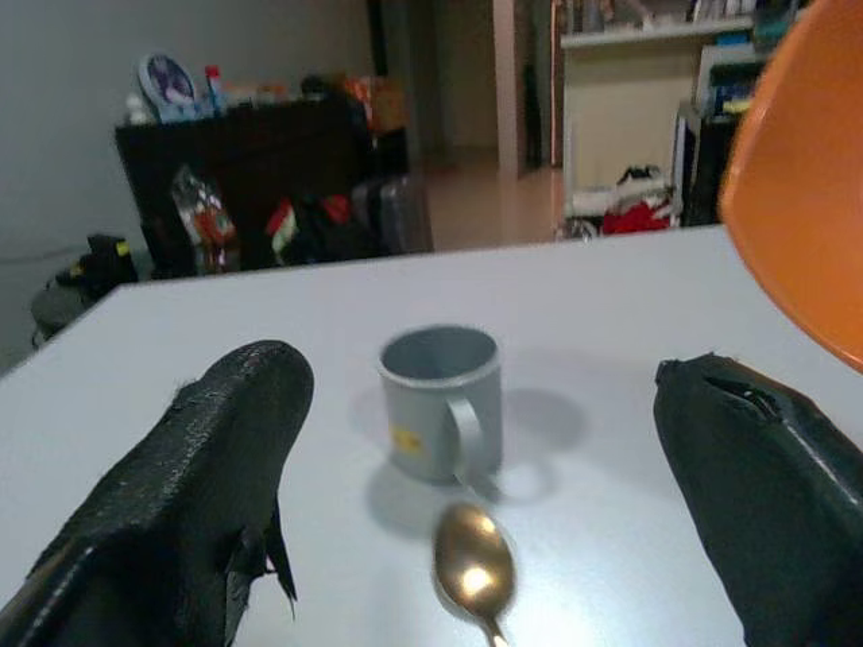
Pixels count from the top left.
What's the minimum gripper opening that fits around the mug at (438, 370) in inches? about 2.7 in
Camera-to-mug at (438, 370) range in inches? about 15.2 in
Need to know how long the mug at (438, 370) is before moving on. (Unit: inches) about 4.1 in
